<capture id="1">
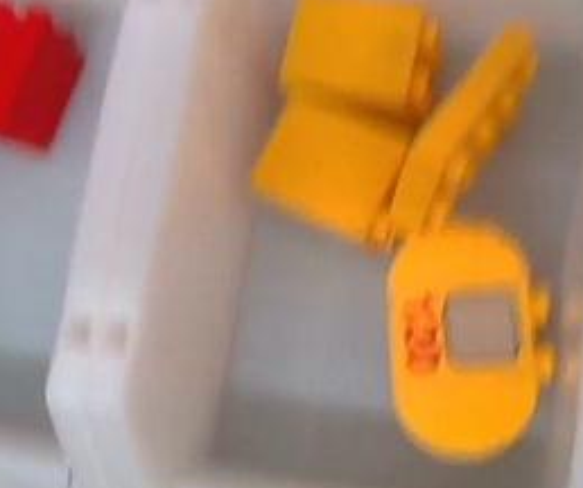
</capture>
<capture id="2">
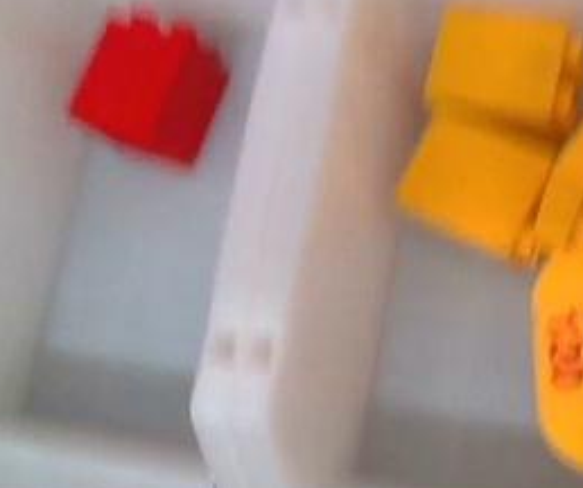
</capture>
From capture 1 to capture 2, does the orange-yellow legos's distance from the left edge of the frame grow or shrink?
grow
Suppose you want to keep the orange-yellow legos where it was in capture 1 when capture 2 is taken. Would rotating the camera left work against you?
yes
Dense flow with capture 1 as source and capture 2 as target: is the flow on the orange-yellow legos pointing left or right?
right
